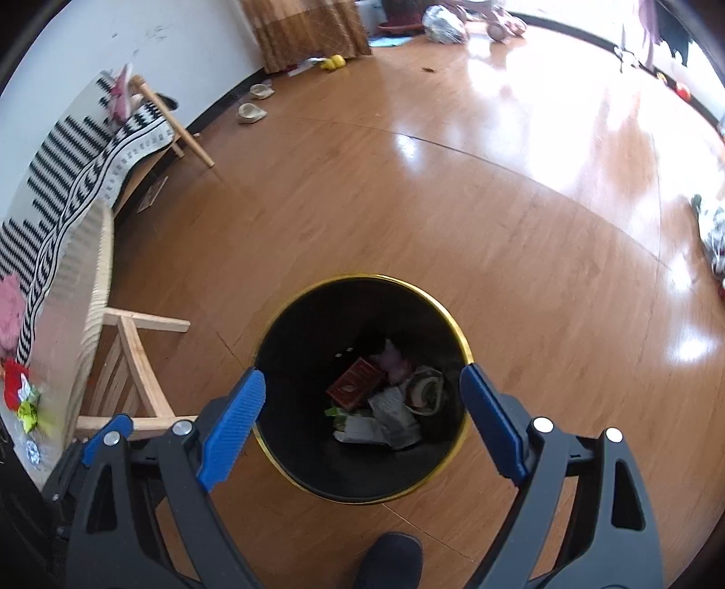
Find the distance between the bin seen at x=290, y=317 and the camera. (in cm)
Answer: Its depth is about 32.3 cm.
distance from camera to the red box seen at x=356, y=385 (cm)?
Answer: Somewhere near 43.9 cm.
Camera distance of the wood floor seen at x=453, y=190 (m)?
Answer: I'd say 0.623 m.
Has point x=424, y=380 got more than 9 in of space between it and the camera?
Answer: Yes
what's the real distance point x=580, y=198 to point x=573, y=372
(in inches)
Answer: Roughly 17.3 in in a straight line.
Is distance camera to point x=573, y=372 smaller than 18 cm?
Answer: No
